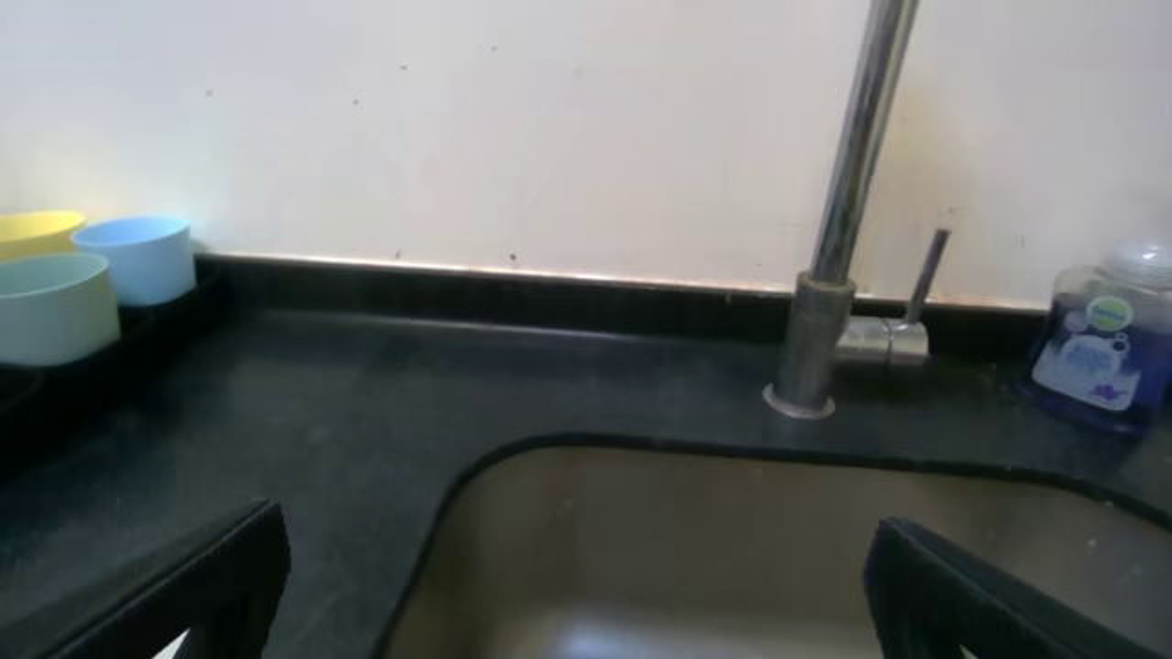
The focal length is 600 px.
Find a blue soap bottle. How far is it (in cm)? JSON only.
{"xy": [1105, 348], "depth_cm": 40.1}
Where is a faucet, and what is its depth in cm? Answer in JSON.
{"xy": [848, 202], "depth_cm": 35.5}
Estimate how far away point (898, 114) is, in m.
0.447
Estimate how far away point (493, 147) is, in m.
0.486
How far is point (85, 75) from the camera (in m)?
0.493
